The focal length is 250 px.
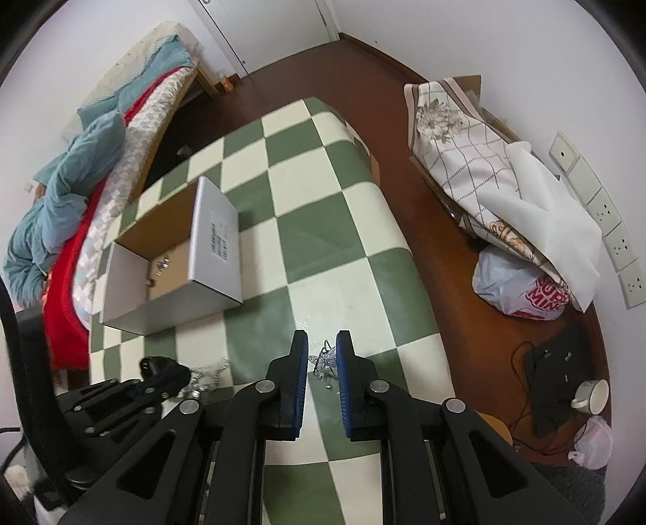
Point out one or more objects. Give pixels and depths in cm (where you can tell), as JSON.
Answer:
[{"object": "wire necklace", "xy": [325, 364]}, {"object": "tabletop", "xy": [335, 226], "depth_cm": 23.3}, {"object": "bed", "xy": [101, 162]}]

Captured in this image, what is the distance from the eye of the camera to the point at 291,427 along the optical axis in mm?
61

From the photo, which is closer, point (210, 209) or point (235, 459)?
point (235, 459)

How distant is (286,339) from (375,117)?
3.437 feet

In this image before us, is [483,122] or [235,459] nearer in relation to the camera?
[235,459]

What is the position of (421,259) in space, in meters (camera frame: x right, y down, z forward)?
(0.274, -0.040, 0.642)

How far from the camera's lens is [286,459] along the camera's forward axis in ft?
0.557

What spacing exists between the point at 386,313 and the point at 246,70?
2356 mm

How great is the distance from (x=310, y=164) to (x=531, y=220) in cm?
39.0

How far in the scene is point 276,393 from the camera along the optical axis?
0.235 ft

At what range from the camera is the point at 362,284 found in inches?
8.11

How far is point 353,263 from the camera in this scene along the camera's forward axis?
0.215 metres

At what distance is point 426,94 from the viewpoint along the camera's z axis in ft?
1.483

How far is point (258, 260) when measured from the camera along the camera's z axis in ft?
0.809

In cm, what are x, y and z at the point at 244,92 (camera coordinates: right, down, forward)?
(-57.3, -134.9, 141.8)

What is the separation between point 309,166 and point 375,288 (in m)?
0.166

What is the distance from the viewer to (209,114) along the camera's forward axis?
4.758 ft

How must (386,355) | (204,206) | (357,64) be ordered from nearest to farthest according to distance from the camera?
(386,355) < (204,206) < (357,64)
